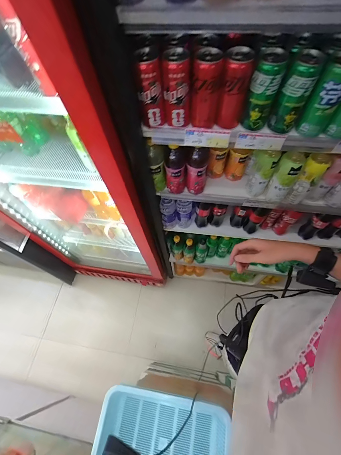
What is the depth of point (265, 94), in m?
0.440
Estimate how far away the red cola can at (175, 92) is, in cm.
48.5
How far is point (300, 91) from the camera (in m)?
0.433
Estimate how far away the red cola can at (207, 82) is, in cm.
47.9
